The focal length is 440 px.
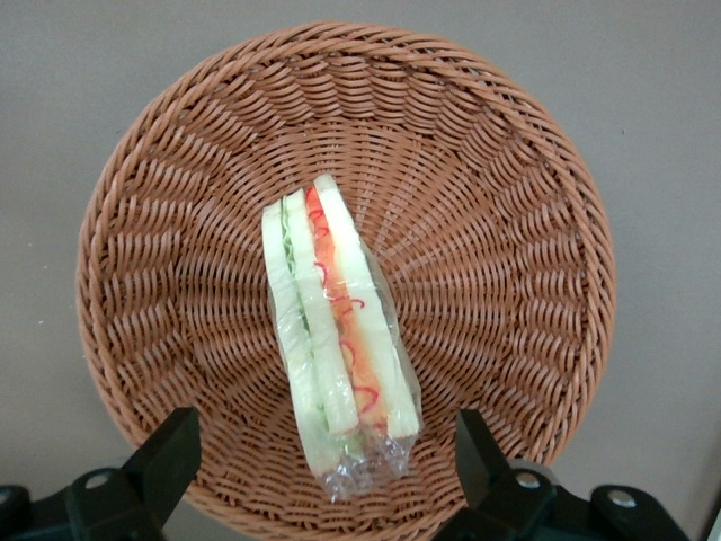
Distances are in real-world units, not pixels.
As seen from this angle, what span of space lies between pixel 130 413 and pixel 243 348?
0.07 meters

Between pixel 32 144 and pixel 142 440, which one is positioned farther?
pixel 32 144

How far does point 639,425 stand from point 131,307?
1.129 feet

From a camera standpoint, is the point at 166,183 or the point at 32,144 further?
the point at 32,144

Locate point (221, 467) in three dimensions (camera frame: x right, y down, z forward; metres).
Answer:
(-0.087, 0.117, 0.267)

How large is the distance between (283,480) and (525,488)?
21.3 centimetres

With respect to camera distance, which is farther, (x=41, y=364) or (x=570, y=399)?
(x=41, y=364)

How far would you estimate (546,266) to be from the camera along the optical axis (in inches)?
9.99

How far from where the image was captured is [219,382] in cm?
28.8

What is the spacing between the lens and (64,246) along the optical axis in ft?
0.95

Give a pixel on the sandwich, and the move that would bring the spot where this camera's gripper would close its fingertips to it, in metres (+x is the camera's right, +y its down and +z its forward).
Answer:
[336,339], offset (0.000, -0.025, 0.026)

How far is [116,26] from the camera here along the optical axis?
10.63 inches

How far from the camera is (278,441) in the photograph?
292 mm

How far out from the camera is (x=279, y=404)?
288 millimetres

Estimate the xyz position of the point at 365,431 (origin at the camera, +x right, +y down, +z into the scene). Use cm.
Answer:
(0.1, 6.1, 17.3)

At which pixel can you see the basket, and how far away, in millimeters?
(170, 203), 259 millimeters

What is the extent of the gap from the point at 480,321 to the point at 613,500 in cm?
18.3

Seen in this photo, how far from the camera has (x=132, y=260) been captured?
0.25 m

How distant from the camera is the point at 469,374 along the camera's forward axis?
0.28 m
